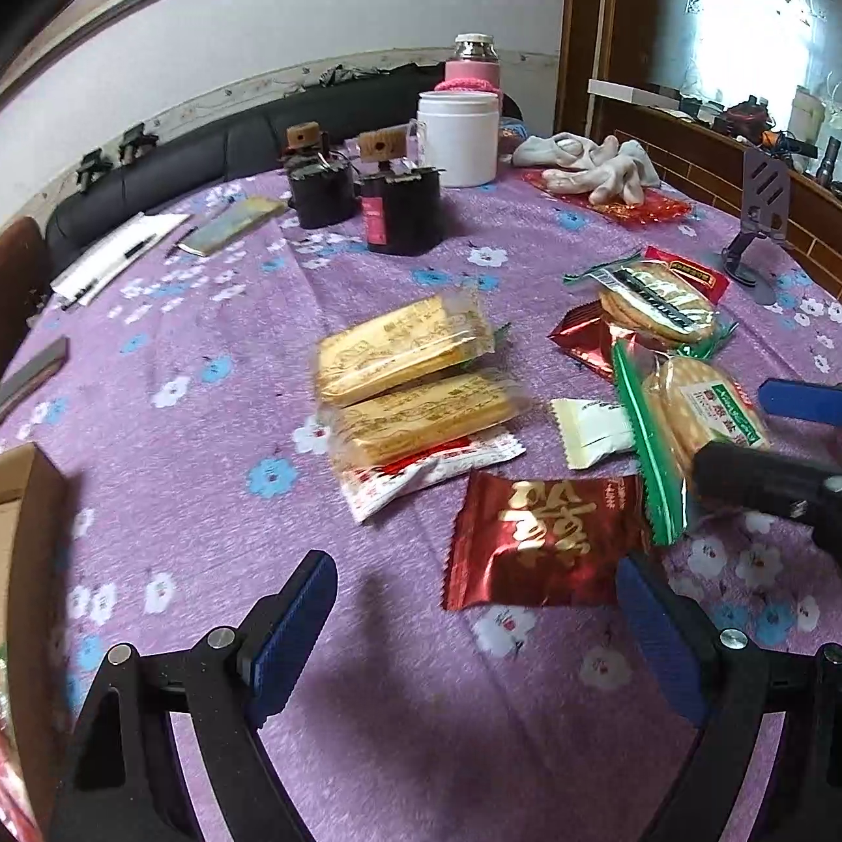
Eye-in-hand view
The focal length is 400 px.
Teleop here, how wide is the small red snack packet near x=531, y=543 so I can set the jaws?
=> about 4.3 centimeters
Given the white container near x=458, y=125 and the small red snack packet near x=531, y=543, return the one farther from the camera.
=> the white container
